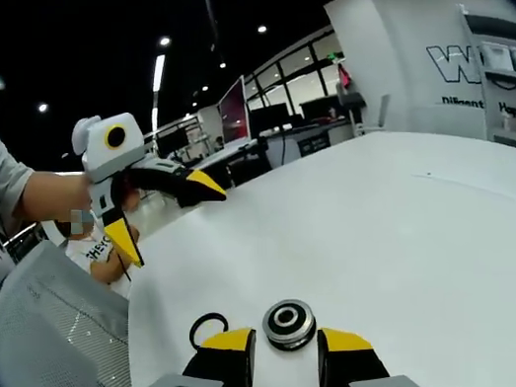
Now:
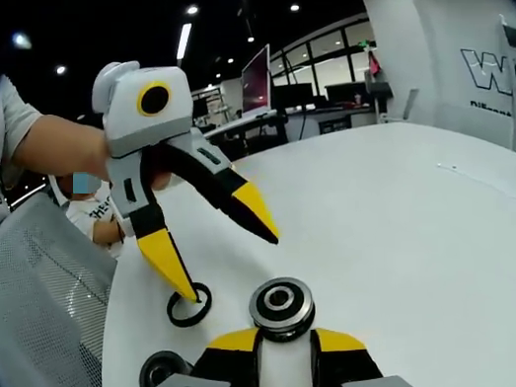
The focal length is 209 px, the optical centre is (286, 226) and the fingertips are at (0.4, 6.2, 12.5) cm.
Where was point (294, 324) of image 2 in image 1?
[300, 335]
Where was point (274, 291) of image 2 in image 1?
[282, 311]
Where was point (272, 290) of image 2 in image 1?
[280, 311]
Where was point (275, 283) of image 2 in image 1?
[282, 305]
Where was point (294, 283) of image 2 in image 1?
[296, 303]
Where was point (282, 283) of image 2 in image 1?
[287, 304]
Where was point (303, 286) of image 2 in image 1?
[304, 305]
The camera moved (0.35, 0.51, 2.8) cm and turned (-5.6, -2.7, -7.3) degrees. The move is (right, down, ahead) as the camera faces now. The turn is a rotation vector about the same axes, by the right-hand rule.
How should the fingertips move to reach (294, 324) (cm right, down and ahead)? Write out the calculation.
Match in image 1: (300, 335)
Lens distortion: too large to triangulate
Estimated depth ≈ 11.4 cm
Right of the camera ≈ 0.5 cm
Down from the camera ≈ 5.8 cm
Offset = (right, down, depth) − fingertips = (0.5, 5.8, 11.4) − (0.4, 6.2, 12.5) = (0.1, -0.4, -1.1) cm
Between the fingers? yes
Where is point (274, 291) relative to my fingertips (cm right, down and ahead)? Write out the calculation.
Match in image 1: (282, 311)
Lens distortion: small
With the camera's turn undone = (282, 311) rotated by (5.6, 2.7, 7.3) degrees = (283, 287)
Disparity in x = 283 − 274 = 9 px, too small to triangulate
Estimated depth ≈ 13.4 cm
Right of the camera = (x − centre x) × depth / focal length = (274 − 286) × 13.4 / 209 = -0.8 cm
Down from the camera = (y − centre y) × depth / focal length = (291 − 226) × 13.4 / 209 = 4.2 cm
Offset = (right, down, depth) − fingertips = (-0.8, 4.2, 13.4) − (0.4, 6.2, 12.5) = (-1.2, -2.0, 0.9) cm
Between the fingers? no
